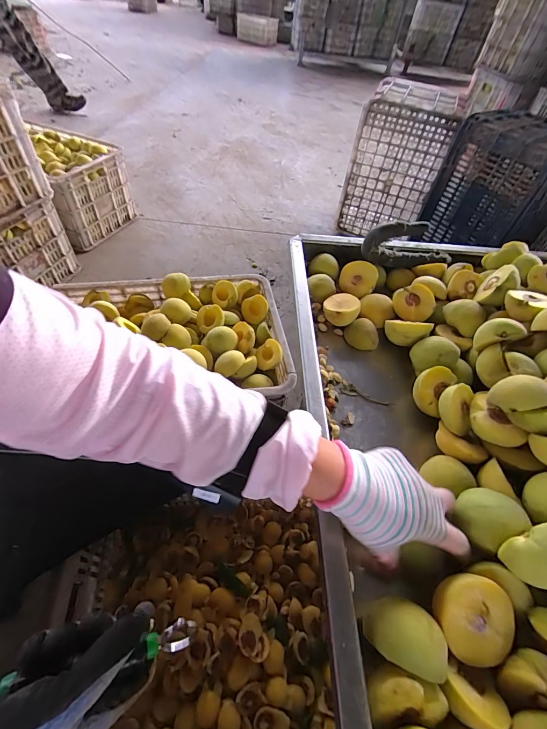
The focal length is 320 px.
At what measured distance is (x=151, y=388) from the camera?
0.23m

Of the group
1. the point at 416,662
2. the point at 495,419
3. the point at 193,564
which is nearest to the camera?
the point at 416,662

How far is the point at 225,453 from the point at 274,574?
382 millimetres

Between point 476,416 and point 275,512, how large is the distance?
380mm

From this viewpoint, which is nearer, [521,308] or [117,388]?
[117,388]

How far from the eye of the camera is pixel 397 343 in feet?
1.65

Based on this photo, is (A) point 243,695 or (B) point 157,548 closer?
(A) point 243,695

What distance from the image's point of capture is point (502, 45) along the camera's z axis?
4.132ft

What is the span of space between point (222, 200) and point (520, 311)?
4.946 ft

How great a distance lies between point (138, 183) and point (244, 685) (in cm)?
184.2

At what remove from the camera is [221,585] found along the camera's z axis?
18.99 inches

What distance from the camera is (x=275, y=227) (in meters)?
1.49

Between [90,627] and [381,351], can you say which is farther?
[381,351]

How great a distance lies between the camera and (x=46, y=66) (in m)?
1.90

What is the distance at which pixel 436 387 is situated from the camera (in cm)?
42.4

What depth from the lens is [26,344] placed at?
0.18 metres

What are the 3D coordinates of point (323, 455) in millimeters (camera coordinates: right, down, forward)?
(42, 76, 267)

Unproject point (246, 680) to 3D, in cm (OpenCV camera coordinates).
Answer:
(-3.4, 40.5, 41.1)

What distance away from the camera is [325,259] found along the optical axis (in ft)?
1.92

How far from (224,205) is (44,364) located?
1618mm

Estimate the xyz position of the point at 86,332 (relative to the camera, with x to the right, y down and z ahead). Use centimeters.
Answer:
(-12.6, -2.2, 21.7)

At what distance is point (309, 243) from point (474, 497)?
0.47 meters

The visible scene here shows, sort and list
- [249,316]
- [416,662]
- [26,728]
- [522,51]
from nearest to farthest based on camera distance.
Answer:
1. [26,728]
2. [416,662]
3. [249,316]
4. [522,51]
